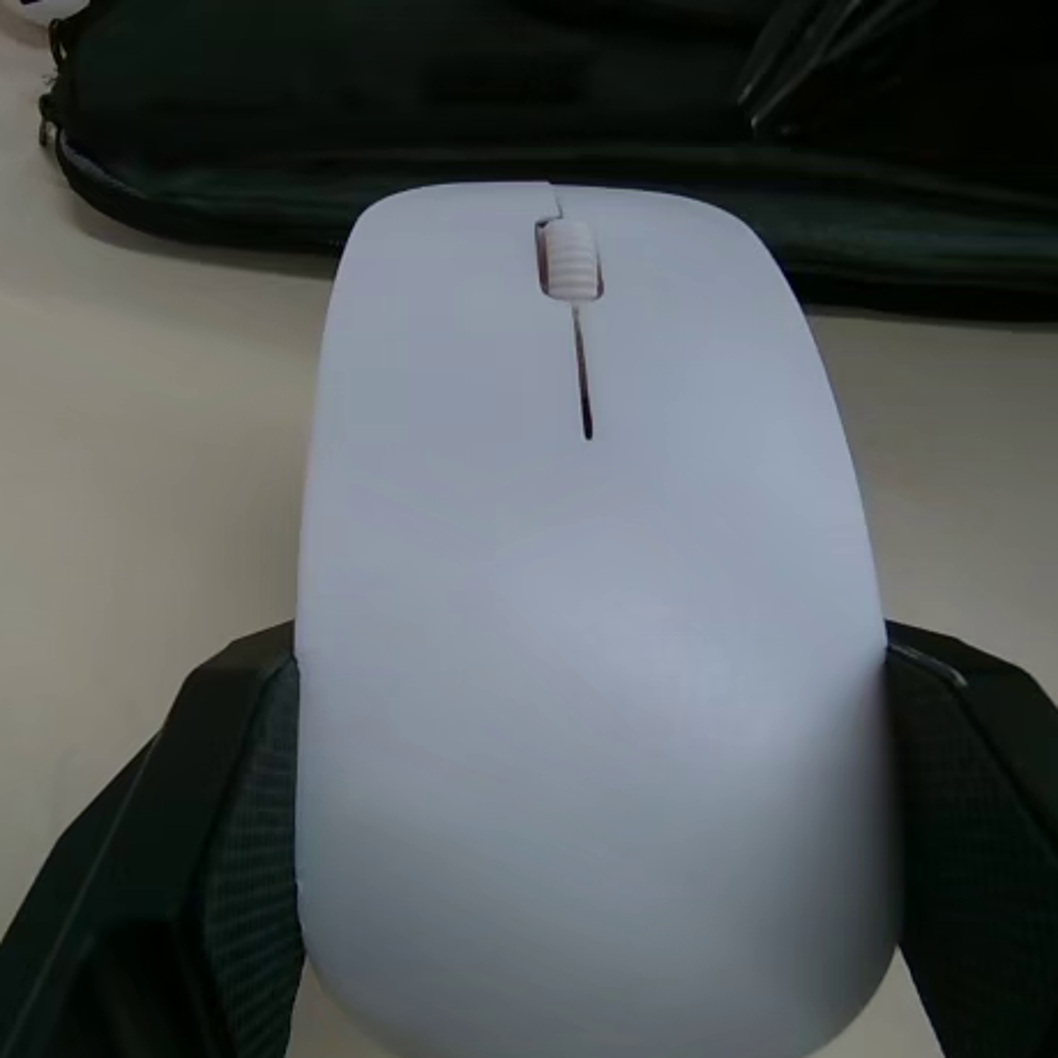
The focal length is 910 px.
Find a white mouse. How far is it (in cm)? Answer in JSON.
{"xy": [595, 842], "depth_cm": 7.6}
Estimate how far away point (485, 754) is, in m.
0.078
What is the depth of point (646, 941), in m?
0.075
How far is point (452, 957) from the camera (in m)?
0.075
